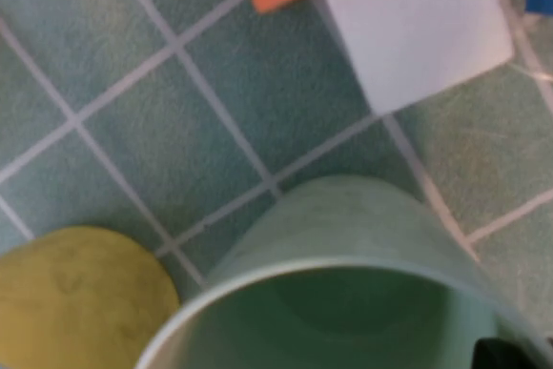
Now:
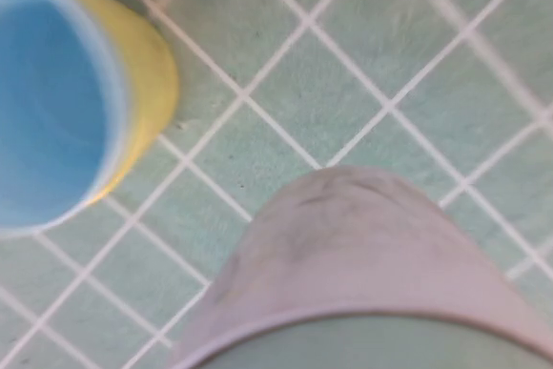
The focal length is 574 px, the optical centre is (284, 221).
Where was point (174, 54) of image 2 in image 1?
[175, 298]
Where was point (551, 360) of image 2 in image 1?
on the gripper
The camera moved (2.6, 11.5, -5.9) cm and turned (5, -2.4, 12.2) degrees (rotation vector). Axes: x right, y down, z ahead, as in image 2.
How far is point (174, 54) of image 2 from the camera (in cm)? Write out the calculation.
In image 1: (175, 298)
Lens distortion: small
With the camera's turn undone = (175, 298) rotated by (-5, 2.4, -12.2) degrees = (222, 368)
Disparity in y = 368 - 54 = 314 px
Pixels from centre = 368 - 221 = 147 px
Depth = (focal length * move down - pixels from centre * move ahead) / disparity = (574 * 11.5 - 147 * (-5.9)) / 314 = (6601 - (-867.3)) / 314 = 7468.3 / 314 = 23.8 cm
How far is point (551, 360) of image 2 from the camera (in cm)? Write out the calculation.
In image 1: it moves with the camera, so can't triangulate
Depth ~ 10.4 cm
